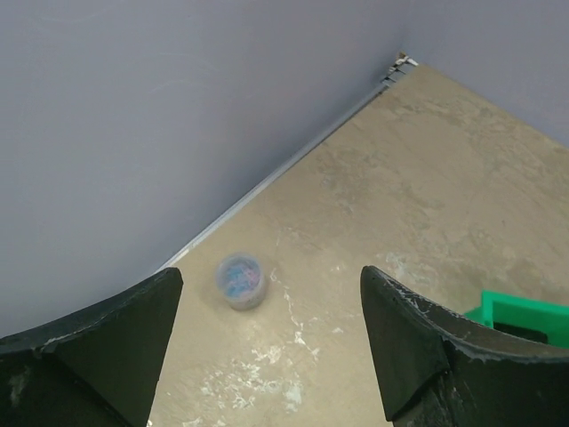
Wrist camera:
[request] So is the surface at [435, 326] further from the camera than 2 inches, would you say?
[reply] yep
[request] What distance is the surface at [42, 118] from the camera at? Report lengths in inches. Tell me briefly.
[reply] Roughly 10.2 inches from the viewpoint.
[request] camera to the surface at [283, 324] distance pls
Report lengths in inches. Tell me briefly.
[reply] 17.1 inches.
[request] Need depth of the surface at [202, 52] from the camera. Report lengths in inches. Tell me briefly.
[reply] I'd say 12.9 inches.
